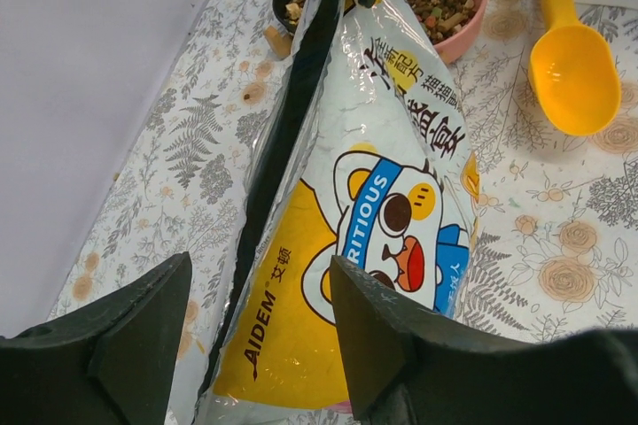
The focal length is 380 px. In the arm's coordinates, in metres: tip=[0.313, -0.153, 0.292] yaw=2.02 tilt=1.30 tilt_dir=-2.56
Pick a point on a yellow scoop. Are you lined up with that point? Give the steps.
Yellow scoop: at (573, 79)
Spot straight below the gripper: (301, 288)
Offset right in the picture: about 0.213 m
Offset up in the picture: about 0.224 m
Picture right, in the arm's axes = (cos(yaw), sin(yaw)) = (cos(2.02), sin(2.02)) = (-0.434, 0.901)
Picture up, in the arm's axes = (-sin(yaw), cos(yaw)) = (-0.901, -0.434)
Move = offset right * picture right + offset up * picture up = 0.213 * (-0.434, 0.901) + 0.224 * (-0.901, -0.434) = (-0.294, 0.095) m
New position = tip + move = (0.313, -0.153) + (-0.294, 0.095) = (0.019, -0.058) m
Length of the move = sqrt((-0.294)^2 + 0.095^2) = 0.309 m
Lined up (within 0.02 m)? 0.309 >= 0.02, so no
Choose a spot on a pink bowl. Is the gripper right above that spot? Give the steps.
Pink bowl: at (451, 48)
Spot straight below the gripper: (301, 288)
Offset right in the picture: about 0.115 m
Offset up in the picture: about 0.281 m
Picture right, in the arm's axes = (cos(yaw), sin(yaw)) = (cos(2.02), sin(2.02)) = (-0.434, 0.901)
Picture up, in the arm's axes = (-sin(yaw), cos(yaw)) = (-0.901, -0.434)
Move = offset right * picture right + offset up * picture up = 0.115 * (-0.434, 0.901) + 0.281 * (-0.901, -0.434) = (-0.303, -0.018) m
New position = tip + move = (0.313, -0.153) + (-0.303, -0.018) = (0.010, -0.171) m
Length of the move = sqrt((-0.303)^2 + (-0.018)^2) = 0.304 m
Lined up (within 0.02 m)? 0.304 >= 0.02, so no
